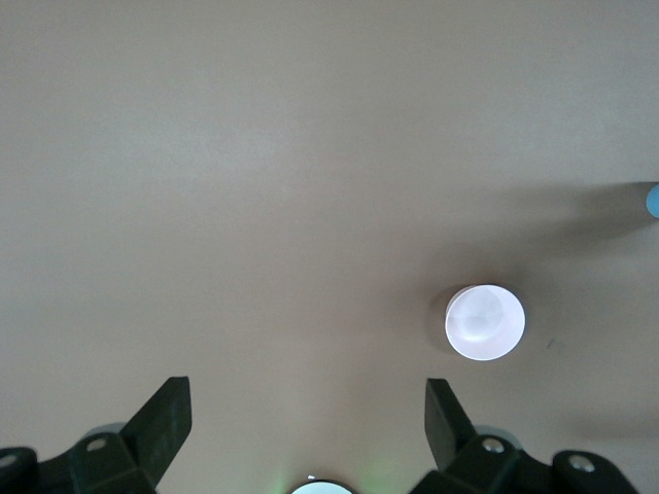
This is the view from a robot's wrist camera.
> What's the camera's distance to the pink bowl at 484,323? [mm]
Roughly 639mm.
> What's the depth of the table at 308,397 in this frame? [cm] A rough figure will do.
Roughly 67cm.
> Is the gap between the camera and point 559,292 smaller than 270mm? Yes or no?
No.
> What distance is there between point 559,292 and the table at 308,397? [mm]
Roughly 443mm.
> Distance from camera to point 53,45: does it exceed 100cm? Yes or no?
No.
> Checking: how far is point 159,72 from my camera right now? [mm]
Roughly 592mm.
